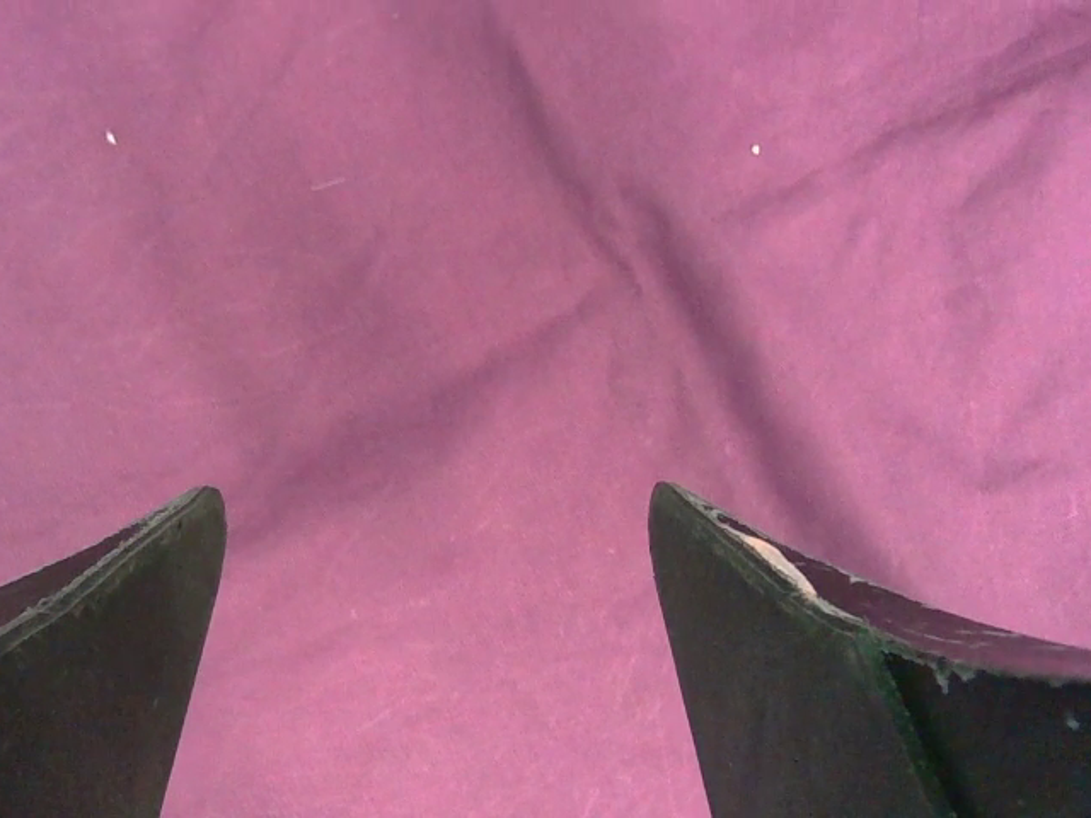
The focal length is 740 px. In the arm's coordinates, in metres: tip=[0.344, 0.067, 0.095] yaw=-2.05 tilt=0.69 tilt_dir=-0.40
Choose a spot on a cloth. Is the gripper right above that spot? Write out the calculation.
Cloth: pixel (418, 268)
Where the gripper would land: (454, 418)
Error right in the picture ≈ -0.011 m
Error up in the picture ≈ 0.046 m
Picture right, in the arm's axes = (cos(yaw), sin(yaw)) = (cos(-2.05), sin(-2.05)) = (-0.461, -0.887)
Picture up, in the arm's axes = (-sin(yaw), cos(yaw)) = (0.887, -0.461)
Move = error right × picture right + error up × picture up = -0.011 × (-0.461, -0.887) + 0.046 × (0.887, -0.461) = (0.046, -0.011) m
Target = tip + move = (0.344, 0.067) + (0.046, -0.011) = (0.390, 0.056) m
Distance to move = √(0.046² + (-0.011)²) = 0.047 m
Lined up (within 0.02 m)? 0.047 ≥ 0.02, so no
